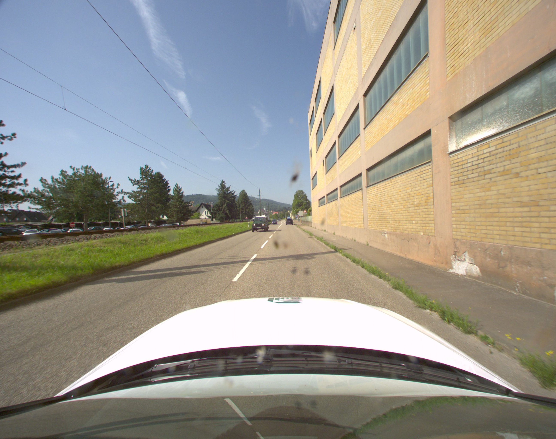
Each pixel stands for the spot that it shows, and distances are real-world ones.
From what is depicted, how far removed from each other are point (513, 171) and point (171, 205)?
52.9m

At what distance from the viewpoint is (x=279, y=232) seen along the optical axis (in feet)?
77.6

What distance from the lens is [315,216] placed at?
97.0 ft

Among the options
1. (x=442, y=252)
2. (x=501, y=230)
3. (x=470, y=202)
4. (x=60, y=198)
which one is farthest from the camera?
(x=60, y=198)

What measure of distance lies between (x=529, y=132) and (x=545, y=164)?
0.60 m

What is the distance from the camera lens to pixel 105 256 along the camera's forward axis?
22.6ft

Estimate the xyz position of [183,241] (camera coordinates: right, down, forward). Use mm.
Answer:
(-5622, 1293, 11874)

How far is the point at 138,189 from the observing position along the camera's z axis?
123 feet

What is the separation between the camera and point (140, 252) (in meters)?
8.02

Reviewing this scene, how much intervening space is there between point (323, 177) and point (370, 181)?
12480 mm

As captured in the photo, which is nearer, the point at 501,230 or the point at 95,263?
the point at 501,230

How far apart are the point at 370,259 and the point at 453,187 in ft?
10.4

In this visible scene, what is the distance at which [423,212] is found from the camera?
6.10m

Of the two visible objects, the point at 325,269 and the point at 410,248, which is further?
the point at 410,248

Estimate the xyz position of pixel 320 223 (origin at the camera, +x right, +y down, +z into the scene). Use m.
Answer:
(4.73, 0.68, 25.37)

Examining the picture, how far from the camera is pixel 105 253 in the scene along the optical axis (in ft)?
23.8

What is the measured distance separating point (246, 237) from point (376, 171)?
1217cm

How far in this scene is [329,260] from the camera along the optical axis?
7.51 metres

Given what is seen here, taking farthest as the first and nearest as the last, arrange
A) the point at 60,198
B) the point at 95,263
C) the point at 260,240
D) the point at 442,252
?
1. the point at 60,198
2. the point at 260,240
3. the point at 95,263
4. the point at 442,252

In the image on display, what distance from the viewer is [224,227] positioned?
73.9 feet

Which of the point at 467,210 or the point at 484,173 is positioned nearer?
the point at 484,173

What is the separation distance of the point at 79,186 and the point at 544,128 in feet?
112

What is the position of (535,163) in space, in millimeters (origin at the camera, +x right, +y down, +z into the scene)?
(4068, -869, 3330)
